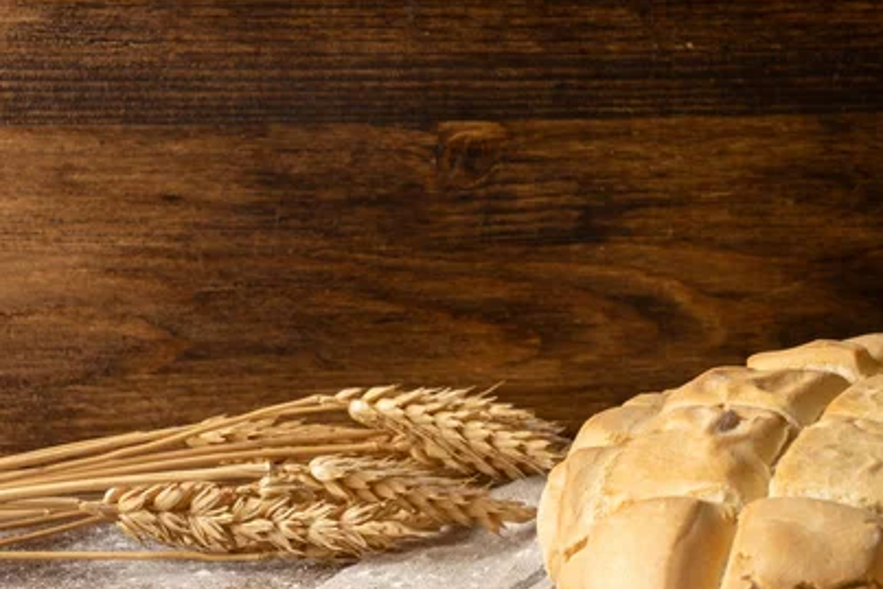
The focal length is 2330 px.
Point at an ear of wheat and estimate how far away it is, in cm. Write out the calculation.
Position in the image: (459, 430)
Endpoints: (338, 397), (559, 454)
Span in pixels = sqrt((559 - 338)^2 + (454 - 397)^2) = 228 px
Real span: about 8.8 cm
Depth = focal length * real span / span in pixels = 2330 * 8.8 / 228 = 89.9 cm
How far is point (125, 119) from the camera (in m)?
0.963
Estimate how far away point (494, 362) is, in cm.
99.2
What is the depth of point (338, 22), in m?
0.961
